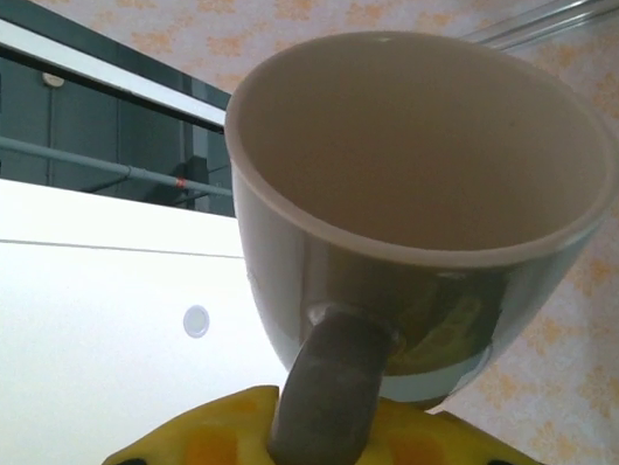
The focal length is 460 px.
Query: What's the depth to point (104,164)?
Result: The camera is separated from point (104,164) by 6.8 feet.
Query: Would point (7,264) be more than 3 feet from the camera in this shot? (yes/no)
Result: yes
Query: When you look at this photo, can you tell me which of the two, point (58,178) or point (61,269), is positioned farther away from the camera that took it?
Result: For point (58,178) versus point (61,269), the deeper object is point (58,178).
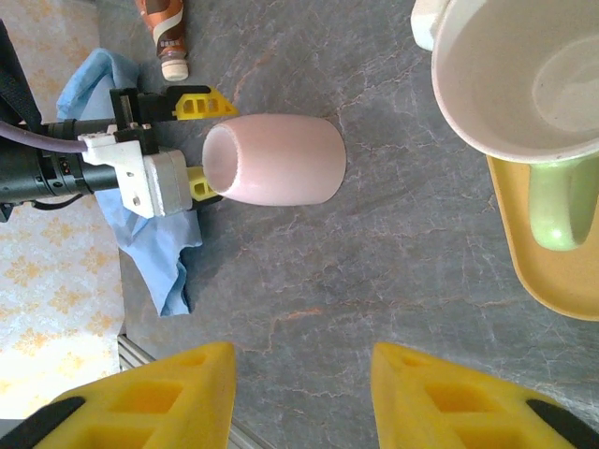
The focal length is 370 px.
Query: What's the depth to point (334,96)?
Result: The camera is separated from point (334,96) by 1.1 feet.
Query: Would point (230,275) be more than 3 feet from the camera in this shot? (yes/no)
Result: no
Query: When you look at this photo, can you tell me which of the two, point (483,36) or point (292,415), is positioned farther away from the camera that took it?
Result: For point (483,36) versus point (292,415), the deeper object is point (292,415).
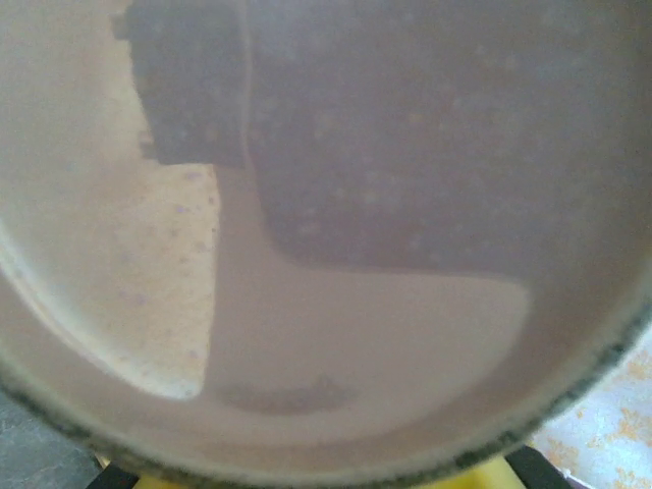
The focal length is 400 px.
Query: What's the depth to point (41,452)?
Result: The camera is separated from point (41,452) by 1.3 feet.
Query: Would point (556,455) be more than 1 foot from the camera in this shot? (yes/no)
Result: yes
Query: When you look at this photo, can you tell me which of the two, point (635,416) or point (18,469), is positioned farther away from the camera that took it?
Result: For point (635,416) versus point (18,469), the deeper object is point (635,416).
